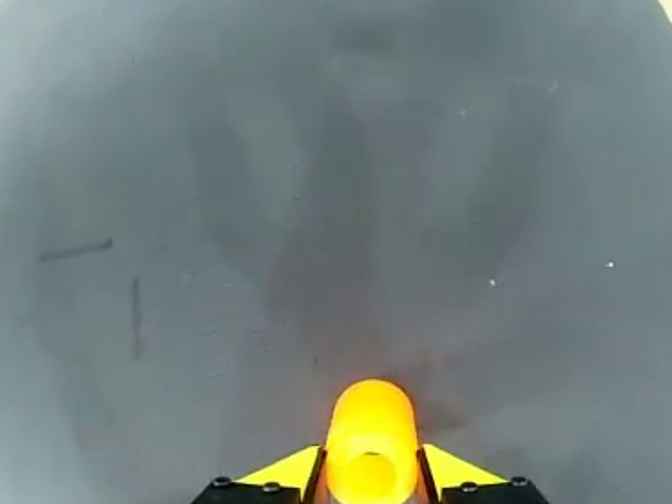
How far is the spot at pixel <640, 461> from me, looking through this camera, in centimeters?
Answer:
roughly 12.0 centimeters
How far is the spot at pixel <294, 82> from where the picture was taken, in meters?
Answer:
roughly 0.162 meters
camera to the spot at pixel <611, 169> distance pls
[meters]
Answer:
roughly 0.143 meters
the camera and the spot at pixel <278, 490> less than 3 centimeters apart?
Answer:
no
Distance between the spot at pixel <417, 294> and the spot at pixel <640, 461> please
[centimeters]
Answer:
roughly 14.2 centimeters
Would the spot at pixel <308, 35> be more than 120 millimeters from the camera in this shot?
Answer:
yes
